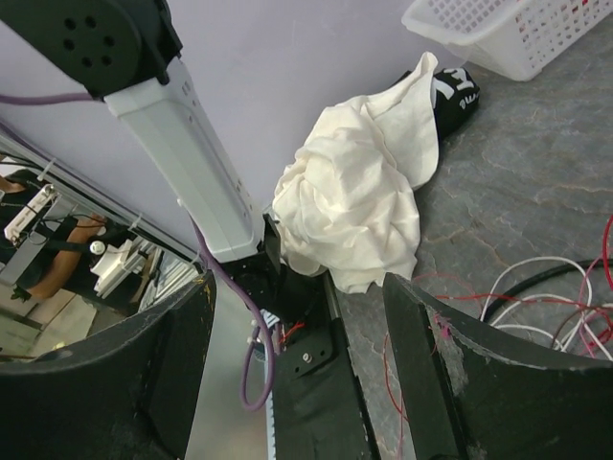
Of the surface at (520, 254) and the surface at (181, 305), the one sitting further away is the surface at (520, 254).
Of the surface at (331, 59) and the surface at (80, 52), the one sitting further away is the surface at (331, 59).
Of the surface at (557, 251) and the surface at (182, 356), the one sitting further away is the surface at (557, 251).
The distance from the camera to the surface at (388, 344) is 38.4 centimeters.
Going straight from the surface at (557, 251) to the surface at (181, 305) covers 32.4 centimeters.
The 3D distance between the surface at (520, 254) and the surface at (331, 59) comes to 44.6 centimeters.
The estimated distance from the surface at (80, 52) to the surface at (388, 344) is 35.8 centimeters.
